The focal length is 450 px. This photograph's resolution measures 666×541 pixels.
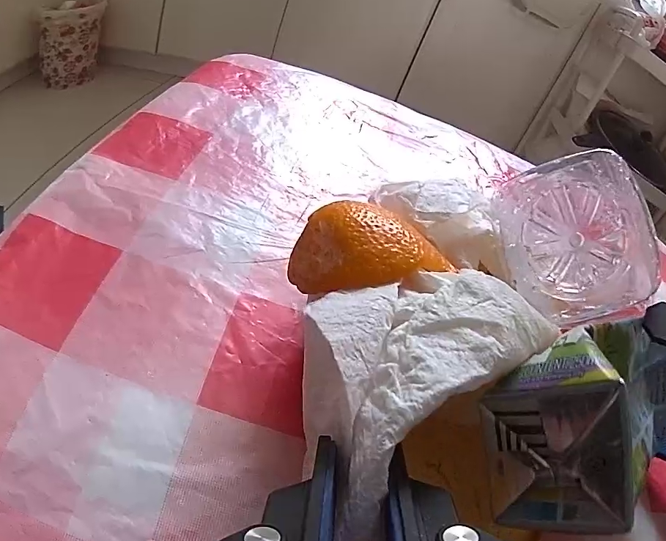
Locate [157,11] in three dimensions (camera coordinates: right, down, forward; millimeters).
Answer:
(-513, -779, 1101)

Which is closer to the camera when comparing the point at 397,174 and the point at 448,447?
the point at 448,447

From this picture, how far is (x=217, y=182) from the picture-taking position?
0.756 ft

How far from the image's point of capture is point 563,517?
0.318 ft

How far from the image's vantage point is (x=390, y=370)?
0.105 metres

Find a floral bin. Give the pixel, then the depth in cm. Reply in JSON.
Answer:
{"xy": [68, 43], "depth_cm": 99.9}

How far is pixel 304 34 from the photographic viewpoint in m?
1.113

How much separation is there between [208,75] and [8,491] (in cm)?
30.7

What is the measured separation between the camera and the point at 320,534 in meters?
0.074

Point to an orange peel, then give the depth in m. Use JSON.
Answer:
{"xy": [354, 248], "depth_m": 0.142}

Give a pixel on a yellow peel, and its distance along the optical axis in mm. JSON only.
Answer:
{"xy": [450, 453], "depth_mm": 116}

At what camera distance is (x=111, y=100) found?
108.6 cm

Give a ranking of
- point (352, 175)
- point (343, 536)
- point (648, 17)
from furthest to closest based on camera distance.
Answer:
point (648, 17) > point (352, 175) > point (343, 536)

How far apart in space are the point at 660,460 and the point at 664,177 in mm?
1069

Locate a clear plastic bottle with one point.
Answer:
(574,241)

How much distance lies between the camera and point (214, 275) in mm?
185

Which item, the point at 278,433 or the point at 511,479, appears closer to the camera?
the point at 511,479

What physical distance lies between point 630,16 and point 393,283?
42.62 inches

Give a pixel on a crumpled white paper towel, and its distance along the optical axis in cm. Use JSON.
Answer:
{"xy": [414, 359], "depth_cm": 10.6}

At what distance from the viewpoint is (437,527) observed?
7.6 centimetres

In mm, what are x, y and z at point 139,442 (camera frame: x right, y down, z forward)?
(-62, 52, 126)

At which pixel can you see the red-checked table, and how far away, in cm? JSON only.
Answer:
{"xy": [61, 374], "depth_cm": 13.2}

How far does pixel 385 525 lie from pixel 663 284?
0.372m
